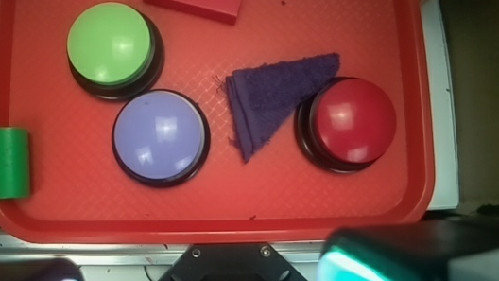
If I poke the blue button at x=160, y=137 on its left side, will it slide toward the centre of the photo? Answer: yes
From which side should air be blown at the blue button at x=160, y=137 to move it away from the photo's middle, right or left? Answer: right
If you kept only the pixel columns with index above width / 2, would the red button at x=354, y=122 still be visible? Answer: yes
